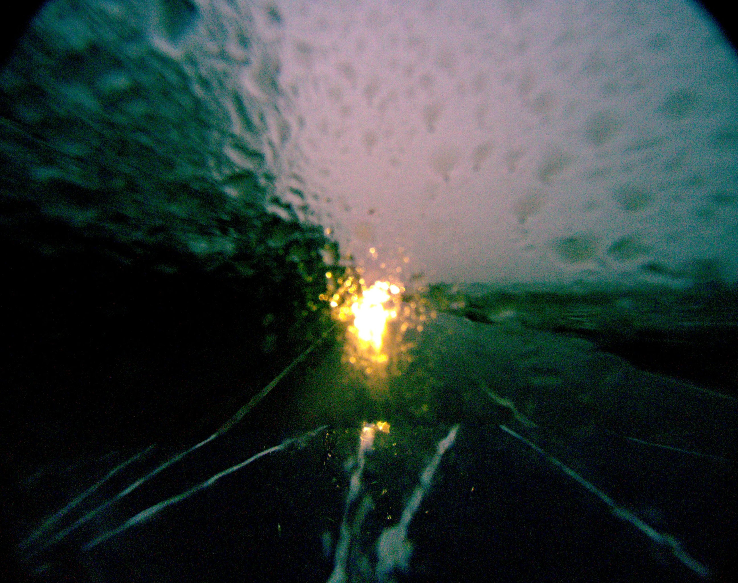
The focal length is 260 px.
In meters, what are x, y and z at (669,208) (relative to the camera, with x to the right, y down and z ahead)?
(8.88, -2.54, 7.69)

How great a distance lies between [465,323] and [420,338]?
5500mm

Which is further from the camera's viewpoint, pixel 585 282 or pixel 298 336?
pixel 298 336

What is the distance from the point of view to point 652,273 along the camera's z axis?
8189 millimetres

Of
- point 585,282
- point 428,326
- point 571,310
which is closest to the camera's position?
point 585,282

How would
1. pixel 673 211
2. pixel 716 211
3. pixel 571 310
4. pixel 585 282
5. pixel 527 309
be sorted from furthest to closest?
1. pixel 527 309
2. pixel 571 310
3. pixel 673 211
4. pixel 716 211
5. pixel 585 282

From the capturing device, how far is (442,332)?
10450mm

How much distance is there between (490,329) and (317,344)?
759cm

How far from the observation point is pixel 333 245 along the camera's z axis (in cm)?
3536

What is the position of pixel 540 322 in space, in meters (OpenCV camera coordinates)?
(13.94, 2.29, 21.26)

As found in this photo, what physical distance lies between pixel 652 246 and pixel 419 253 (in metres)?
10.1

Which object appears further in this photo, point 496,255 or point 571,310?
point 571,310

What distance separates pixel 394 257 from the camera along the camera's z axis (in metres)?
2.62

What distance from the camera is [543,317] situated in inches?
982

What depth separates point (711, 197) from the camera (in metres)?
7.09

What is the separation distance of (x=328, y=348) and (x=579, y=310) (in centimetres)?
3551

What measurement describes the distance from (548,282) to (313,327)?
12.9 m

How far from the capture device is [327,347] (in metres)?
8.11

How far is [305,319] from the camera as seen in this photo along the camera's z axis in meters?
19.0

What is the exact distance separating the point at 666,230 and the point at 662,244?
417 mm

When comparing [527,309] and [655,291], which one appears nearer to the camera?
[655,291]

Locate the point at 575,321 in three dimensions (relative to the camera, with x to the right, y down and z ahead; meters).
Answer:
(16.89, 2.21, 21.30)

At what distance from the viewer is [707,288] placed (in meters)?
7.32
